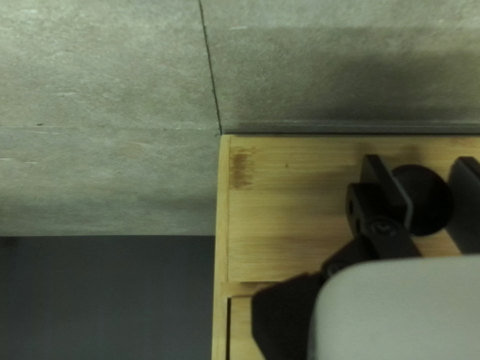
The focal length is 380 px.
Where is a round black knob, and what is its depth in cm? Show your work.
Location: (423, 199)
Edge pixels: (416, 164), (436, 232)
Size in pixels = √((436 − 416)² + (232 − 164)²) = 71 px
Real size ≈ 2.9 cm
Depth = focal length × real size ÷ size in pixels = 380 × 2.9 ÷ 71 = 15.5 cm
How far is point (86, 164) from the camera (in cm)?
25.5
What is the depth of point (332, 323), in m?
0.071
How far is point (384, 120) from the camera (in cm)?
20.0
